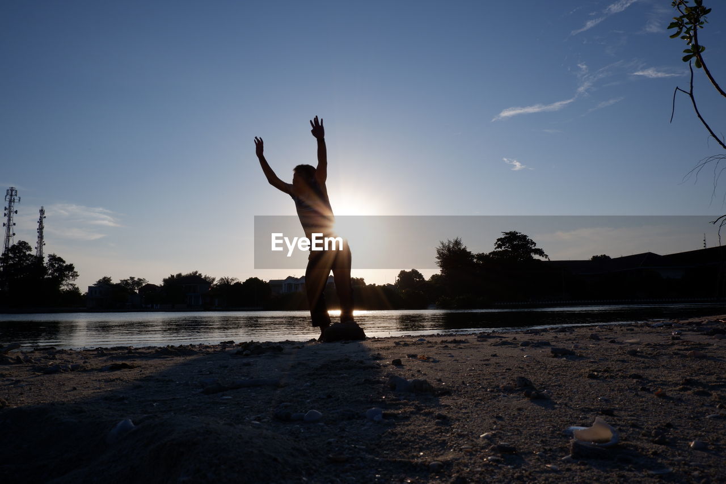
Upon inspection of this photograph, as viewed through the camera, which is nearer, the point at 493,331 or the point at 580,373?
the point at 580,373

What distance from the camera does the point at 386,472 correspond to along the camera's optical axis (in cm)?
185

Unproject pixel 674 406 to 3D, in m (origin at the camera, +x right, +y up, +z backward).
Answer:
(1.93, -1.02, -2.72)

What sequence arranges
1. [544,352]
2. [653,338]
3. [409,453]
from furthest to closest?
[653,338], [544,352], [409,453]

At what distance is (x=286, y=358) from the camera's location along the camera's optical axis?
508cm

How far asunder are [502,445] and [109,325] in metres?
21.0

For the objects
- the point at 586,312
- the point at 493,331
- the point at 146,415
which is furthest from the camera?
the point at 586,312

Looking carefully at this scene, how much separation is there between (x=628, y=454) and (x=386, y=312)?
37.5 metres

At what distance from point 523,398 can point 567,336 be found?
5266mm

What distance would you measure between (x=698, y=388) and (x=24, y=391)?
519cm

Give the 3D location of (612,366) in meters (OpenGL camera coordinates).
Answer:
(2.24, -1.12, -3.96)

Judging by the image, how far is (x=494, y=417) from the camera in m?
2.54

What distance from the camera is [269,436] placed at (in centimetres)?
202

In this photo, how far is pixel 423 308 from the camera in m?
56.8

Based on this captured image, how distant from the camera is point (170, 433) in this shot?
191 centimetres

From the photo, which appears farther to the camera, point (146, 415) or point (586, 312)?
point (586, 312)

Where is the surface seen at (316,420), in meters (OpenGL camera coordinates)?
(-0.26, -1.02, -2.52)

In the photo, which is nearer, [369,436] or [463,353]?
[369,436]

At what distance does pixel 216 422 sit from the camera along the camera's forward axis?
6.97ft

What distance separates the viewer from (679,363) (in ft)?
13.5

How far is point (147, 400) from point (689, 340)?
6.72 metres

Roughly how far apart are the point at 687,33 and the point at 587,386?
2574 mm

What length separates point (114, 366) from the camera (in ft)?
16.2
